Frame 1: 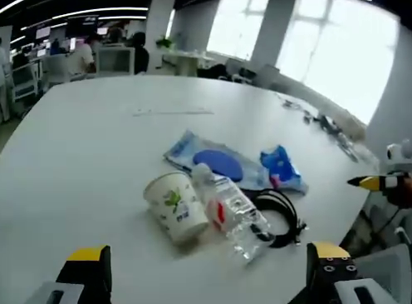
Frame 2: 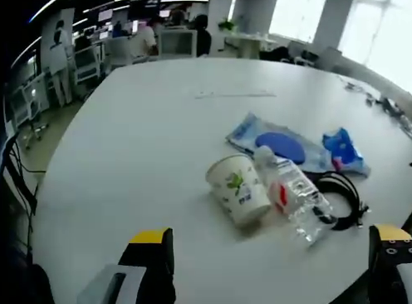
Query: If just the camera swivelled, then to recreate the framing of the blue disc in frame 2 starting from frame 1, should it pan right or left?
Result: left
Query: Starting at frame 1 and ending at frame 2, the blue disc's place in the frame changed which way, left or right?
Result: right
